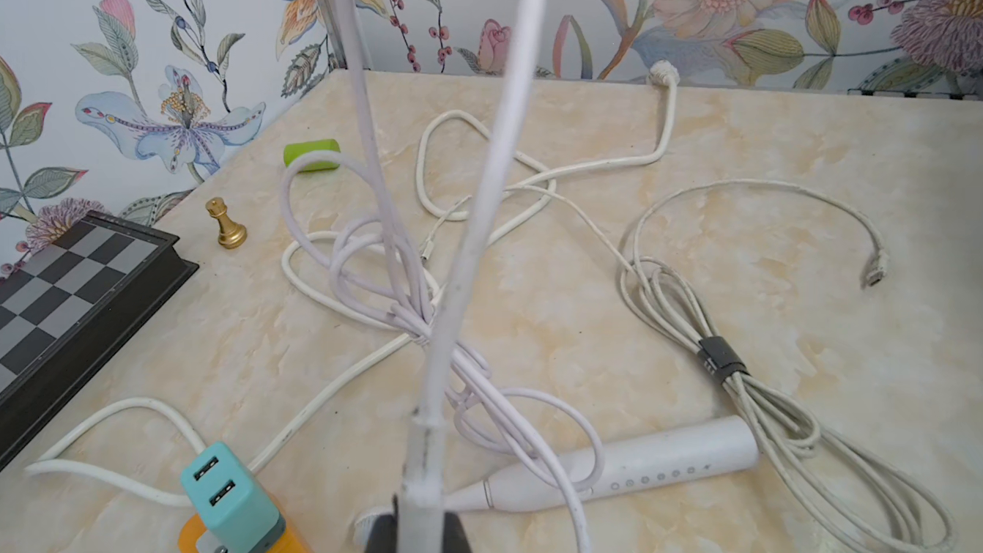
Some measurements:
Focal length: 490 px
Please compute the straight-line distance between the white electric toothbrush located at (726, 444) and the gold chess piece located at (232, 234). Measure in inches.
around 17.2in

